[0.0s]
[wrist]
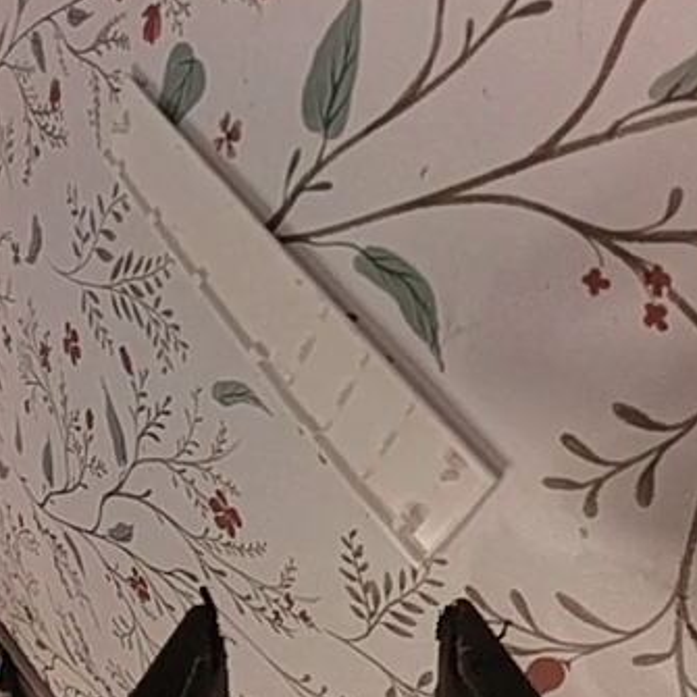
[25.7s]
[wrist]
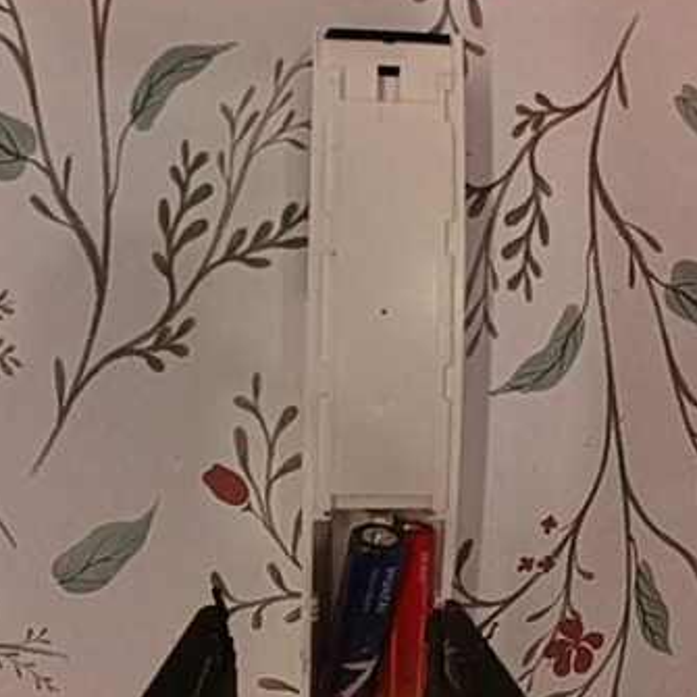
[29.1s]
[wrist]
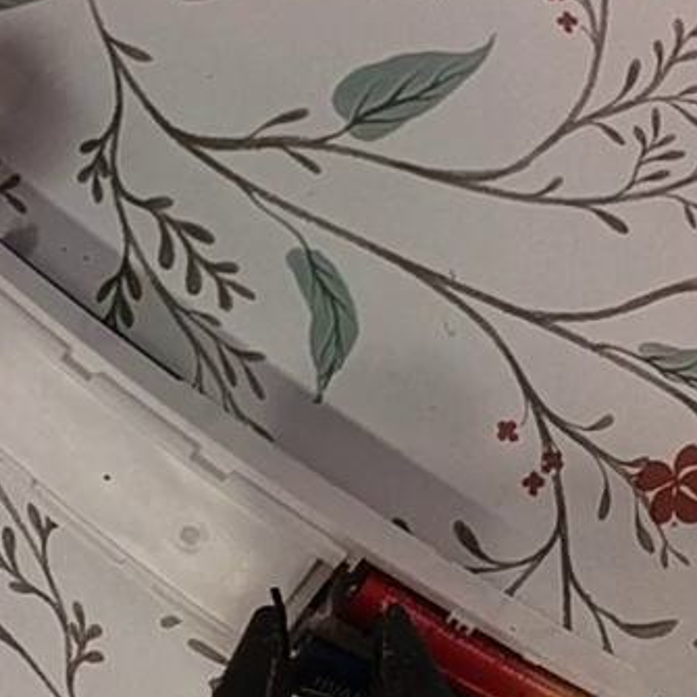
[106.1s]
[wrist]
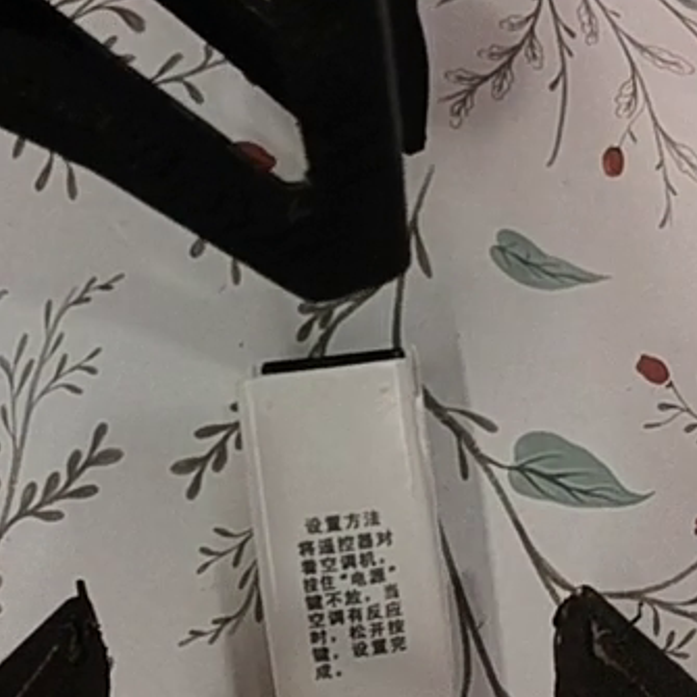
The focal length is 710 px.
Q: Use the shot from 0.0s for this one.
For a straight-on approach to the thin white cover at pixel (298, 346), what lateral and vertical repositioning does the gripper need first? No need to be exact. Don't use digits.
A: Left by six millimetres, up by seven millimetres.
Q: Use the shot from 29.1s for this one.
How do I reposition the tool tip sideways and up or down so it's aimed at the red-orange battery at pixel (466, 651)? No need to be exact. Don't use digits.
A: Right by twenty millimetres, down by two millimetres.
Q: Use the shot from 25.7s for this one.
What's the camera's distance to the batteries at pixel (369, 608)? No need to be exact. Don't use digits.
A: One hundred nineteen millimetres.
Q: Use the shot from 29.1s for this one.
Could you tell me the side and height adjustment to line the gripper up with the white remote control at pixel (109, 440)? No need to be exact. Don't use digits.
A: Left by thirty-four millimetres, up by eighteen millimetres.
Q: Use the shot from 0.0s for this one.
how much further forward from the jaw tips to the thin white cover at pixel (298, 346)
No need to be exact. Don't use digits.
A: Sixty-nine millimetres.
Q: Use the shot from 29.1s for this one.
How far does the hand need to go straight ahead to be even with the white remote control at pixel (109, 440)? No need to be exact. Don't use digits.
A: Twenty-two millimetres.
